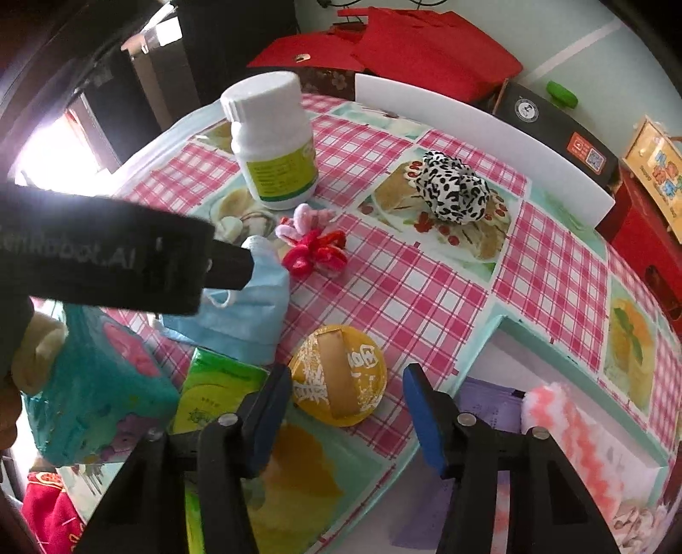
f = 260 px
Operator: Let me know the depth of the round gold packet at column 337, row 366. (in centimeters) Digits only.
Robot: 12.4
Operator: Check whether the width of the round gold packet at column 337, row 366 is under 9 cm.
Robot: Yes
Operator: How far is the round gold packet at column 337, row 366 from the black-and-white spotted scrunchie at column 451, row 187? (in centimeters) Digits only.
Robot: 12.1
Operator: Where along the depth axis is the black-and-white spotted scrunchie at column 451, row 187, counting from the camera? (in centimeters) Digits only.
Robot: 13.8
